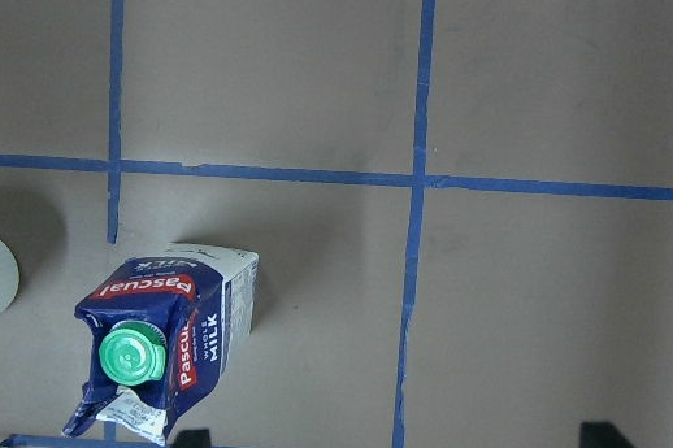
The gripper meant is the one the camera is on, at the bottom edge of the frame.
Can you tell me the distance from the gripper's fingers to the green cap at <131, 351> (cm)? Roughly is fine.
19 centimetres
